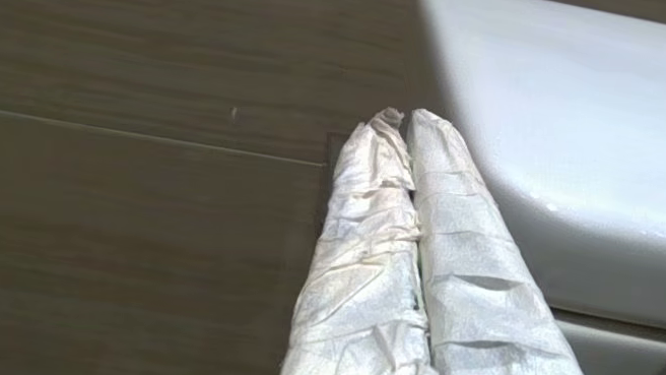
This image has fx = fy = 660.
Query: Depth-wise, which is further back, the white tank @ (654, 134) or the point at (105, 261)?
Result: The point at (105, 261)
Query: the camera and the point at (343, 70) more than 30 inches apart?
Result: No
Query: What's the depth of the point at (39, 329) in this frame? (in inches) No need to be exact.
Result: 23 inches
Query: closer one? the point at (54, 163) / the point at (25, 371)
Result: The point at (54, 163)
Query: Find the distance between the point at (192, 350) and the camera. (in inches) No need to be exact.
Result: 24 inches
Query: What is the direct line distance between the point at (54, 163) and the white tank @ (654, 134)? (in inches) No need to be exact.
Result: 17 inches
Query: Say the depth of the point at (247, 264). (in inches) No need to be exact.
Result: 22 inches
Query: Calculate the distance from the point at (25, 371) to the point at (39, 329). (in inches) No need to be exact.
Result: 2 inches
